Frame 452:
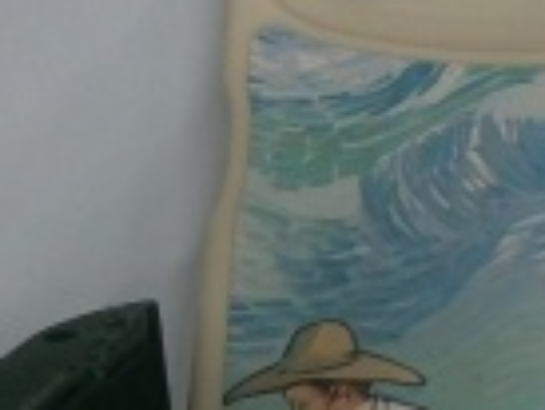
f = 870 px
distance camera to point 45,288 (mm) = 122
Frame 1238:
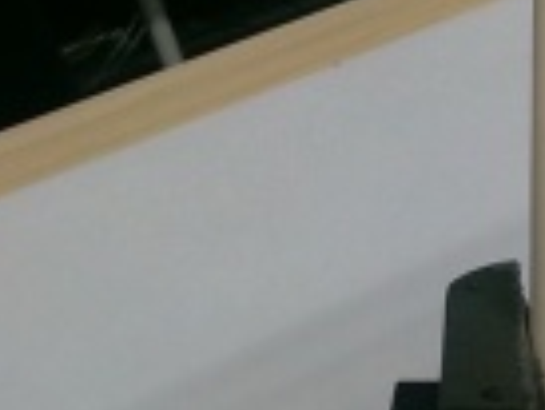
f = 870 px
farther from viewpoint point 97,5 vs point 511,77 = point 97,5
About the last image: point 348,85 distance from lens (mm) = 403
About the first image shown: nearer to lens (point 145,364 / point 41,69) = point 145,364
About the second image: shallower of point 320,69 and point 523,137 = point 523,137
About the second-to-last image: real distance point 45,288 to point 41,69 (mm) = 35
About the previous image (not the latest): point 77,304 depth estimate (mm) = 120
